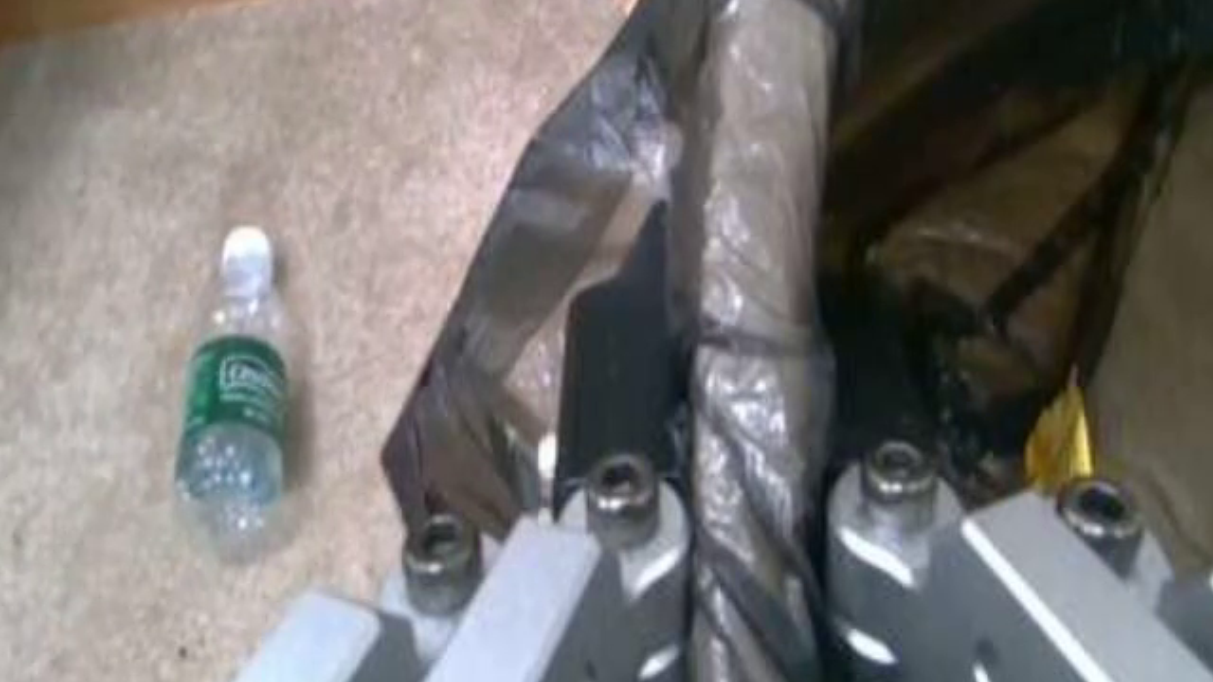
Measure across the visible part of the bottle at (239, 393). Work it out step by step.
Actual size ≈ 6.0 cm
Edge pixels: (188, 390), (287, 396)
Apparent size = √((287 − 188)² + (396 − 390)²) = 99 px
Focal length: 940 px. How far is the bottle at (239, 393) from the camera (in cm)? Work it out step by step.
Distance = focal length × actual size / apparent size = 940 × 6.0 / 99 = 57.0 cm
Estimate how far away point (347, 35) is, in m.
0.82
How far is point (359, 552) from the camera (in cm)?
56.1
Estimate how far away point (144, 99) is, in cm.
81.0
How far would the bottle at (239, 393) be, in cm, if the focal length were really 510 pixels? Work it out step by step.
Distance = focal length × actual size / apparent size = 510 × 6.0 / 99 = 30.9 cm
